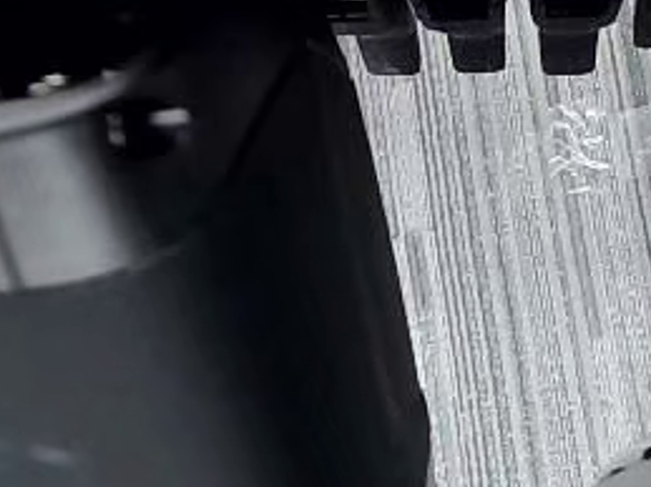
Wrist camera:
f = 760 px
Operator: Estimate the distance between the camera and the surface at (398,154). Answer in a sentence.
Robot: The depth is 66.7 centimetres.
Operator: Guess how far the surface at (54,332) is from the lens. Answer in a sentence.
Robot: I'd estimate 5.3 centimetres.
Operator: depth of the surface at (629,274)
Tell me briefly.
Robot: Estimated at 56.7 centimetres.
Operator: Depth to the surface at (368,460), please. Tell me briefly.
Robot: Looks like 6.8 centimetres.
